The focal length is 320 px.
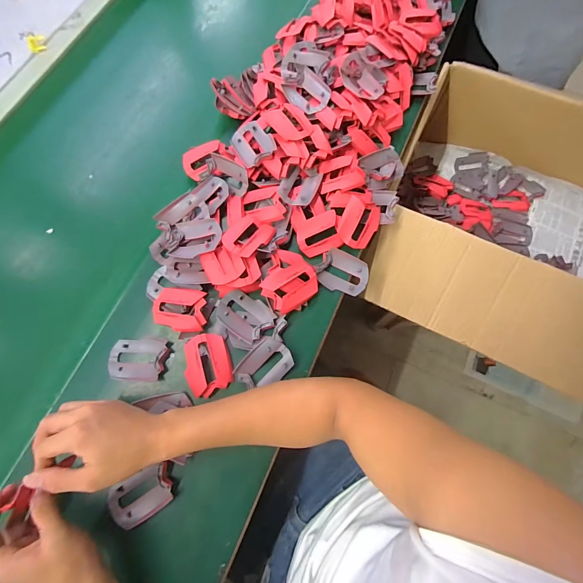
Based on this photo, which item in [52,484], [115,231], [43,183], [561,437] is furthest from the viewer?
[561,437]

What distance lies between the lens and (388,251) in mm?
550

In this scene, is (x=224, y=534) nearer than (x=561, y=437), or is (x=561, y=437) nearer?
(x=224, y=534)

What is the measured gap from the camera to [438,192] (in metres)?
0.714

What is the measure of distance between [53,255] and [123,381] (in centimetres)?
53.7

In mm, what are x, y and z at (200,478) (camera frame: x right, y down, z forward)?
(-117, 238, 418)

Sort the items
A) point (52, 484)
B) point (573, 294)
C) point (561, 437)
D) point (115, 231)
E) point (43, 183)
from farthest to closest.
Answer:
point (561, 437) > point (115, 231) > point (43, 183) > point (573, 294) > point (52, 484)

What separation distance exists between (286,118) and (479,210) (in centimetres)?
51.0

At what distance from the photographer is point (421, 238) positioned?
531 millimetres

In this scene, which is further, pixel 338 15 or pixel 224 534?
pixel 338 15

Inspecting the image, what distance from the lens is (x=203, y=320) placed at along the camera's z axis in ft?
1.478

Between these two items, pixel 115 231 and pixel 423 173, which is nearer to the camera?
pixel 423 173

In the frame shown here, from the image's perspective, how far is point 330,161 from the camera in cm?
50.3

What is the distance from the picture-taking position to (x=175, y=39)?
83.2 centimetres

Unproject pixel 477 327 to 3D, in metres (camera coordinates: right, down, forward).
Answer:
(0.307, 0.058, 0.535)

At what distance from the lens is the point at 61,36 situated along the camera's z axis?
623 mm

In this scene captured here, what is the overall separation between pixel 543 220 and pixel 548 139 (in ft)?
0.593

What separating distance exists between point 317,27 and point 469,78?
338 mm

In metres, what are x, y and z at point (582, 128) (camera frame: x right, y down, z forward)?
(0.596, -0.336, 0.646)

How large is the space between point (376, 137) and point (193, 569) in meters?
0.656

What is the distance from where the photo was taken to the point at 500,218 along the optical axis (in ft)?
2.423

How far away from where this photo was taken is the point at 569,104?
24.00 inches

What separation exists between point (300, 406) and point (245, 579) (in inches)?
12.73
